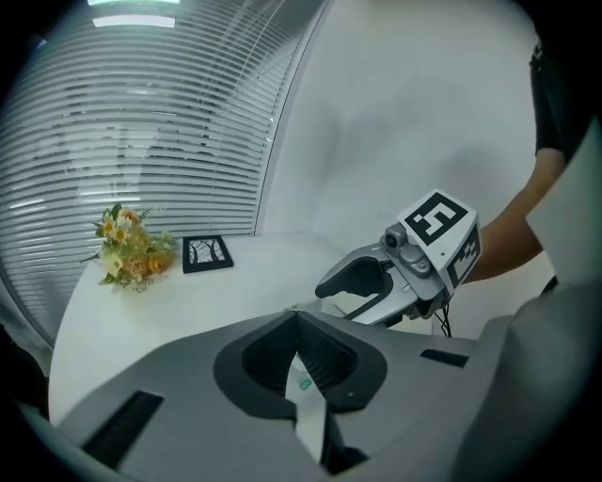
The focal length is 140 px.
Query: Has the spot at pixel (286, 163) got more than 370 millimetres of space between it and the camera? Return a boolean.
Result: True
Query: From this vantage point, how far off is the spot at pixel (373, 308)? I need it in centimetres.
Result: Approx. 12.8 centimetres.
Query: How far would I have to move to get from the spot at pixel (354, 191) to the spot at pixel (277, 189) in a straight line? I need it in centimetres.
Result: Approx. 31.8 centimetres.
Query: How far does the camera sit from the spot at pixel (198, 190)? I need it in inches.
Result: Approx. 14.3 inches.
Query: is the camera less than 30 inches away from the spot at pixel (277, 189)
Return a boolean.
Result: True
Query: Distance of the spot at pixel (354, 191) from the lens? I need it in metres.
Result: Approx. 0.558 metres.
